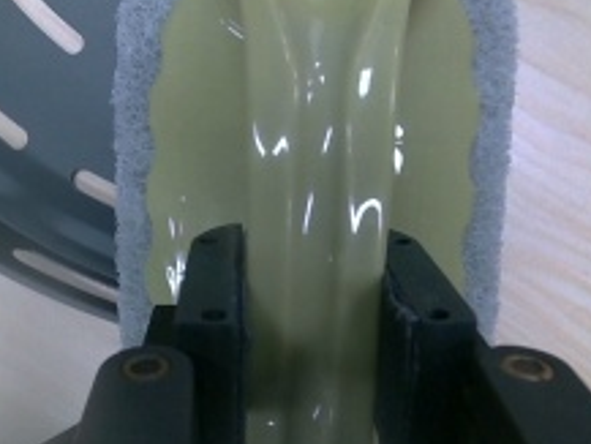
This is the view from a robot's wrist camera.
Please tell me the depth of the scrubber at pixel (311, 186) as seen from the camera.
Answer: ~8.6 centimeters.
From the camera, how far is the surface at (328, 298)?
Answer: ~8.7 centimeters.
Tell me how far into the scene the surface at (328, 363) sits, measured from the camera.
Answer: ~8.8 centimeters.
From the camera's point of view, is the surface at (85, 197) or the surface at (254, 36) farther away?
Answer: The surface at (85, 197).
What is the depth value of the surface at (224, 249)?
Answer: ~9.4 centimeters.
